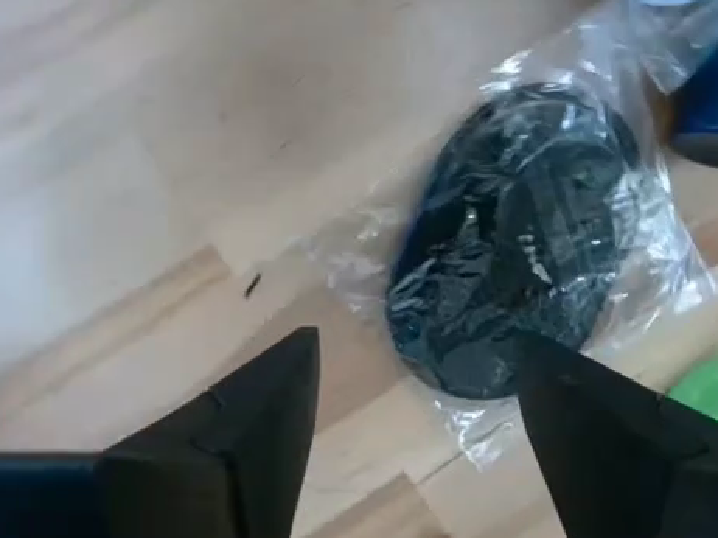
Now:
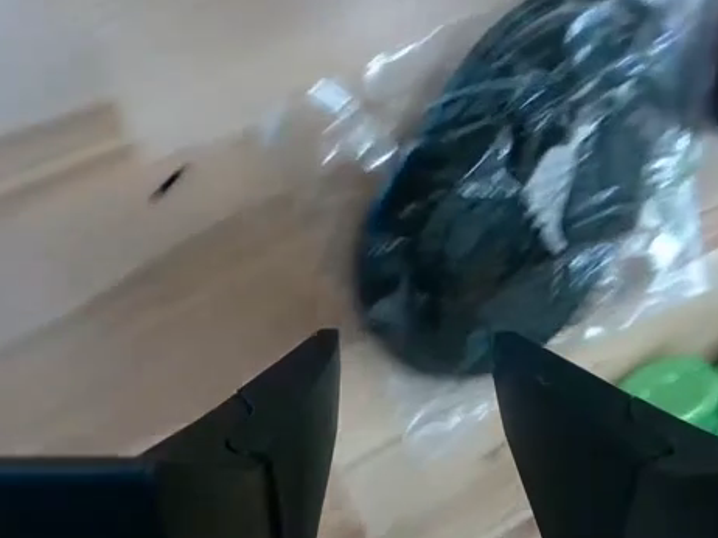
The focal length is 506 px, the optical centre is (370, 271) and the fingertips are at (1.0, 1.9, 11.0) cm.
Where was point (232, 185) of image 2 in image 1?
[292, 280]
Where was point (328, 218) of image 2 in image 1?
[361, 291]
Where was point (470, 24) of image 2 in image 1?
[429, 144]
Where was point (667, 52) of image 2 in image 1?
[593, 121]
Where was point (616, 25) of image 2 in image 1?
[543, 115]
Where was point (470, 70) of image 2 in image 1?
[439, 172]
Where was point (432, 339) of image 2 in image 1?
[462, 369]
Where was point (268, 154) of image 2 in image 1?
[311, 255]
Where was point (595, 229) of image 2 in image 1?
[580, 261]
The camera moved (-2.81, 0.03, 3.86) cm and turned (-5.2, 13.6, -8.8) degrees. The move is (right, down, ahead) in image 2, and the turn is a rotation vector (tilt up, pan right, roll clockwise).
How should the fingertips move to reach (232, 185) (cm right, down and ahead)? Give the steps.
Match in image 1: (292, 280)
Lens distortion: small
Corrected for the turn = (292, 280) rotated by (5.2, -13.6, 8.8) degrees = (165, 210)
Shift in x = 165 - 232 = -67 px
Pixels from centre = 165 - 370 = -205 px
Depth = (focal length * move right - pixels from centre * move ahead) / shift = (506 * (-2.81) - (-205) * 3.86) / (-67) = (-1421.86 - (-791.3)) / (-67) = -630.56 / (-67) = 9.4 cm
Right of the camera = (x - centre x) * depth / focal length = (232 - 370) * 9.4 / 506 = -2.6 cm
Down from the camera = (y - centre y) * depth / focal length = (185 - 271) * 9.4 / 506 = -1.6 cm
Offset = (right, down, depth) - fingertips = (-2.6, -1.6, 9.4) - (1.0, 1.9, 11.0) = (-3.6, -3.5, -1.6) cm
If I closed now, would that point be between the fingertips? no
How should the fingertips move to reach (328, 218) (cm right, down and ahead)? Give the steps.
Match in image 1: (361, 291)
Lens distortion: small
Corrected for the turn = (361, 291) rotated by (5.2, -13.6, 8.8) degrees = (239, 234)
Shift in x = 239 - 328 = -89 px
Pixels from centre = 239 - 370 = -131 px
Depth = (focal length * move right - pixels from centre * move ahead) / shift = (506 * (-2.81) - (-131) * 3.86) / (-89) = (-1421.86 - (-505.66)) / (-89) = -916.2 / (-89) = 10.3 cm
Right of the camera = (x - centre x) * depth / focal length = (328 - 370) * 10.3 / 506 = -0.9 cm
Down from the camera = (y - centre y) * depth / focal length = (218 - 271) * 10.3 / 506 = -1.1 cm
Offset = (right, down, depth) - fingertips = (-0.9, -1.1, 10.3) - (1.0, 1.9, 11.0) = (-1.9, -3.0, -0.7) cm
If I closed now, would that point be between the fingertips? no
